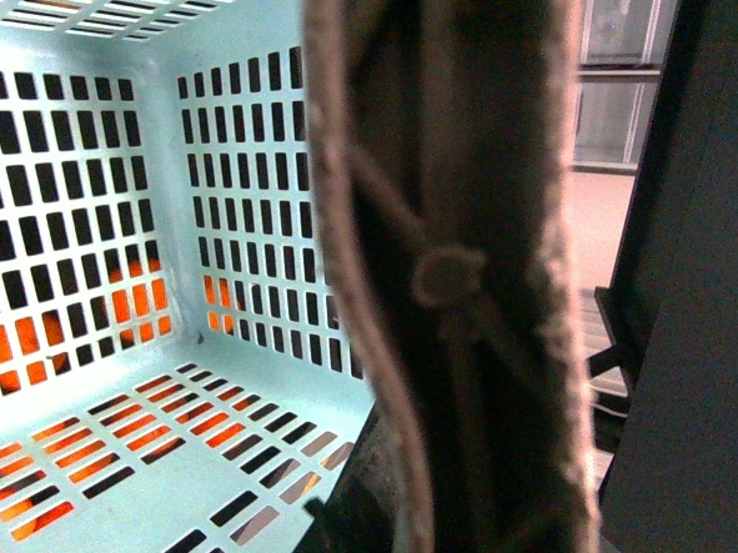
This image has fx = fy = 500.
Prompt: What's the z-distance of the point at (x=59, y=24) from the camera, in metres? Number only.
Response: 0.240

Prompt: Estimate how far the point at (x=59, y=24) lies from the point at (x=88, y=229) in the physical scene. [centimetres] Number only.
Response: 10.6

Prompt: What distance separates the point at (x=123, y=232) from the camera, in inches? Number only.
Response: 12.0

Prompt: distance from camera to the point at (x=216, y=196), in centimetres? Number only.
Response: 30.3

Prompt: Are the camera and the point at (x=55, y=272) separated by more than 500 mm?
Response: no

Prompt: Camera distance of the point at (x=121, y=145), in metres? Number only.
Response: 0.293

